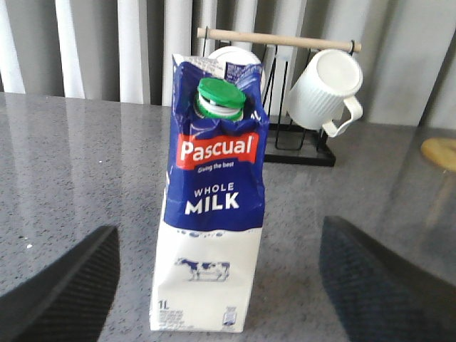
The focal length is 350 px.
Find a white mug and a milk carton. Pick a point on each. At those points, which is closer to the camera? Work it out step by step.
White mug: at (330, 82), depth ≈ 47.5 cm
Milk carton: at (212, 210), depth ≈ 22.4 cm
Compare the depths: 22.4 < 47.5
Answer: milk carton
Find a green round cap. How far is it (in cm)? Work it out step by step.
Location: (217, 90)
Edges: (199, 83), (244, 102)
Size in pixels = √((244 − 199)² + (102 − 83)²) = 49 px
Real size ≈ 2.9 cm
Depth = focal length × real size / size in pixels = 350 × 2.9 / 49 = 20.7 cm
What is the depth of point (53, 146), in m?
0.521
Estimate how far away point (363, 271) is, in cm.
8.3
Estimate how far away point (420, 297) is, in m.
0.068
